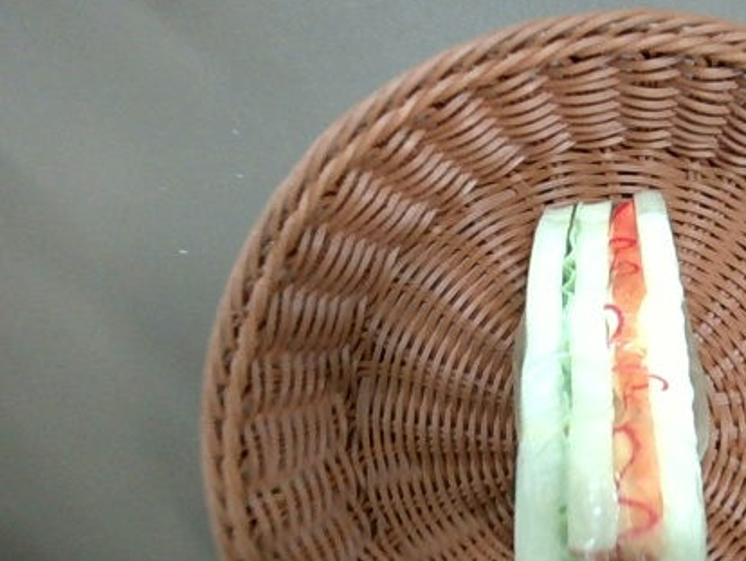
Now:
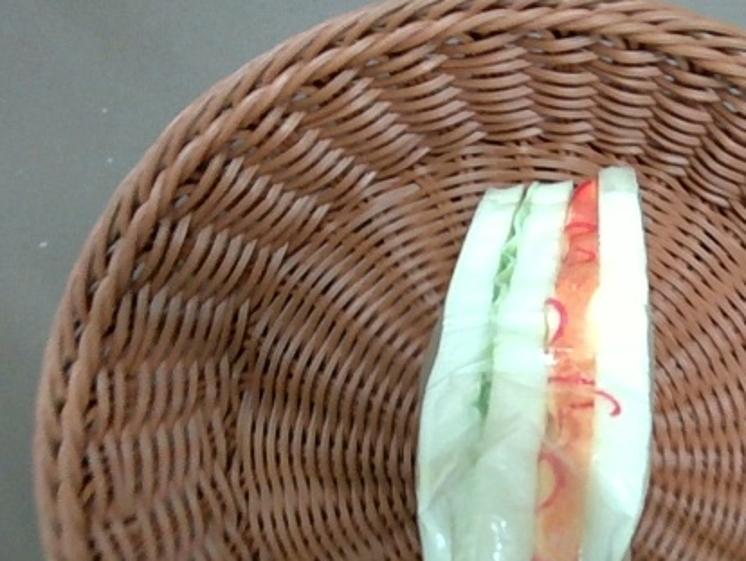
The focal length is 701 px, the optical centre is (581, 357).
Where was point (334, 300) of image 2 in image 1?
[441, 295]
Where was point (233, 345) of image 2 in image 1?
[353, 336]
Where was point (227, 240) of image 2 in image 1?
[354, 244]
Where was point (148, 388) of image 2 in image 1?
[289, 375]
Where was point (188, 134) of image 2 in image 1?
[330, 151]
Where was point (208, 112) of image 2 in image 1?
[346, 132]
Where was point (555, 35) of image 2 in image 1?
[645, 56]
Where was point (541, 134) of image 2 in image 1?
[623, 142]
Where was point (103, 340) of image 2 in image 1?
[257, 332]
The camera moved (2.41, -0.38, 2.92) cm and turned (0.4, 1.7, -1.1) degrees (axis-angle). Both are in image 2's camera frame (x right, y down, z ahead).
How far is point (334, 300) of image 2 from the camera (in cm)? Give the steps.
Same point in image 1: (441, 295)
Lens distortion: small
Corrected for the turn = (441, 295) rotated by (-0.4, -1.7, 1.1) degrees = (421, 297)
Parallax in x = 421 − 334 = 87 px
Pixels from centre = 421 − 581 = -160 px
Depth = (focal length × move right − pixels from centre × move ahead) ÷ parallax = (701 × 2.41 − (-160) × 2.92) ÷ 87 = (1689.41 − (-467.2)) ÷ 87 = 2156.61 ÷ 87 = 24.8 cm
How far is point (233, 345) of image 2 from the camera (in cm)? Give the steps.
Same point in image 1: (353, 336)
Lens distortion: small
Corrected for the turn = (353, 336) rotated by (-0.4, -1.7, 1.1) degrees = (330, 336)
Parallax in x = 330 − 233 = 97 px
Pixels from centre = 330 − 581 = -251 px
Depth = (focal length × move right − pixels from centre × move ahead) ÷ parallax = (701 × 2.41 − (-251) × 2.92) ÷ 97 = (1689.41 − (-732.92)) ÷ 97 = 2422.33 ÷ 97 = 25.0 cm
